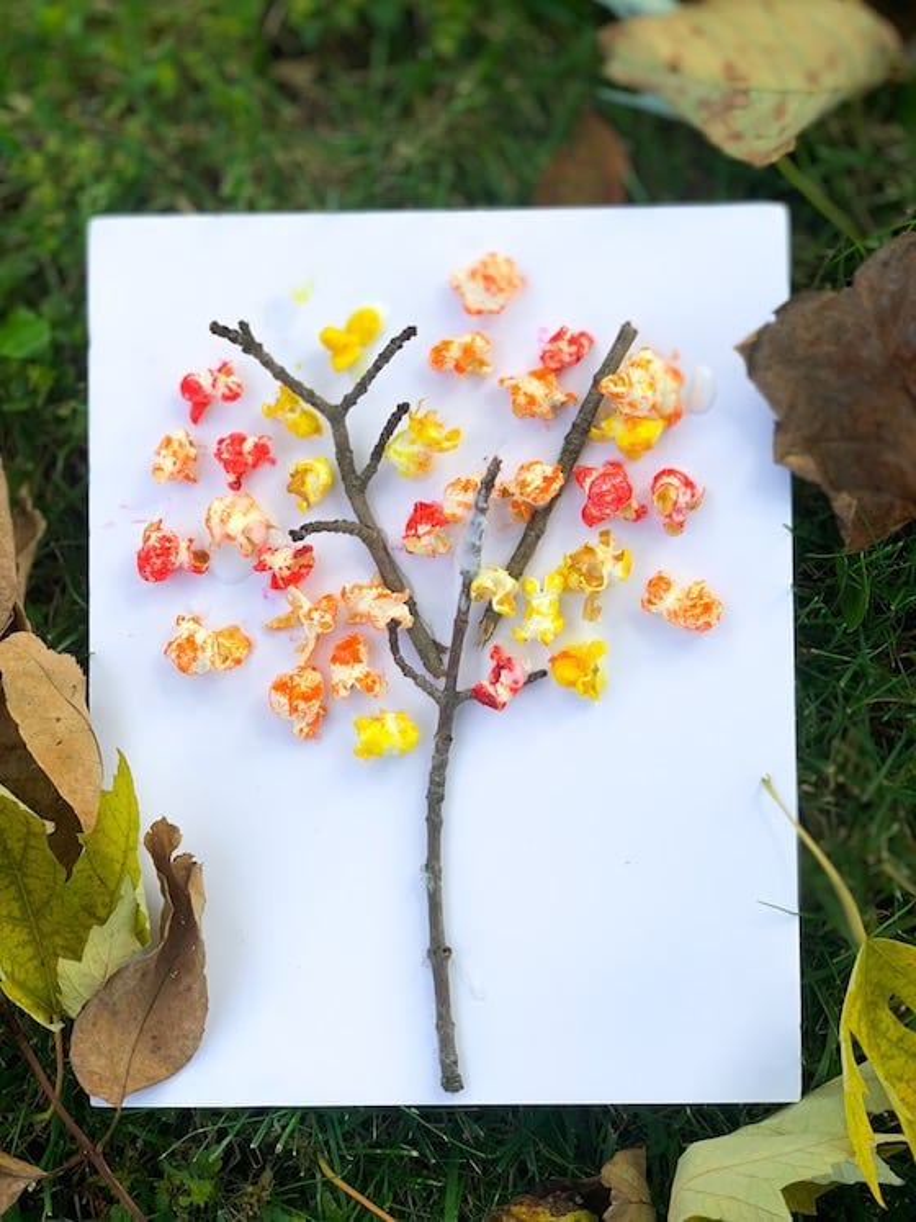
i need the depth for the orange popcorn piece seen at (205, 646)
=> The orange popcorn piece seen at (205, 646) sits about 61.5 cm away.
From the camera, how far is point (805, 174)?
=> The camera is 67.6 cm from point (805, 174).
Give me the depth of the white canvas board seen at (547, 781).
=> 61.6 cm.
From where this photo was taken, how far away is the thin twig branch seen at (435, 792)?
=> The thin twig branch seen at (435, 792) sits about 60.5 cm away.
